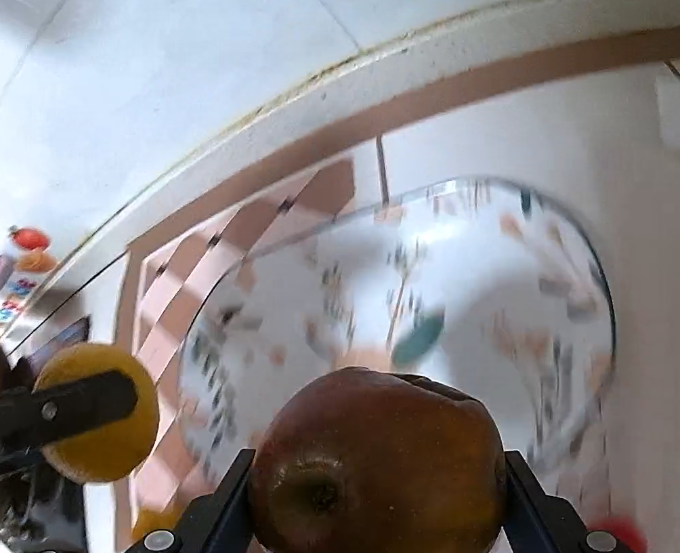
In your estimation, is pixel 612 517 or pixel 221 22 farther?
pixel 221 22

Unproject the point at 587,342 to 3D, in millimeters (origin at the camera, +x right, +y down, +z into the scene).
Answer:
(109, 26, 160)

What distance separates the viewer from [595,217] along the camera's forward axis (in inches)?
7.64

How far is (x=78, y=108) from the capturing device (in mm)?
284

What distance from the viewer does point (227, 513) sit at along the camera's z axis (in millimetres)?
79

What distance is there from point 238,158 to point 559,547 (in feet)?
1.193

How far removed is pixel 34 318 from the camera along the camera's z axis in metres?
0.613

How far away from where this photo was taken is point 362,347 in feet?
0.774

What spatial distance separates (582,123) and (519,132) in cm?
4.1

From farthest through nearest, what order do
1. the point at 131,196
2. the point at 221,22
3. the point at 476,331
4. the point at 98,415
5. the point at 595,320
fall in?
the point at 131,196, the point at 221,22, the point at 476,331, the point at 595,320, the point at 98,415

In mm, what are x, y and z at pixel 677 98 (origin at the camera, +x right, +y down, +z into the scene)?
(193, -119, 173)

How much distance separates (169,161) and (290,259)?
7.57 inches

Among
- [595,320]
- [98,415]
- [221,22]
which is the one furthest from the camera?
[221,22]

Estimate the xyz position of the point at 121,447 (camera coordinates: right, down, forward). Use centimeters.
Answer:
(-8.6, 6.2, 13.7)

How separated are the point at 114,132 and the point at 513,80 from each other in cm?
32.3

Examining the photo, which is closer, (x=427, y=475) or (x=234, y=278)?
(x=427, y=475)

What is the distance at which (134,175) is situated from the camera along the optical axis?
0.377 m

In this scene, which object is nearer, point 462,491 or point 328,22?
point 462,491

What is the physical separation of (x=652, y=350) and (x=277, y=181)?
0.967 feet

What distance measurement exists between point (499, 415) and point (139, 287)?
0.385 metres

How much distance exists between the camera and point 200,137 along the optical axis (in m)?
0.347

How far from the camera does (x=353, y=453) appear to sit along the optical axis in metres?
0.080

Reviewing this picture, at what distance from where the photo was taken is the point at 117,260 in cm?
48.1
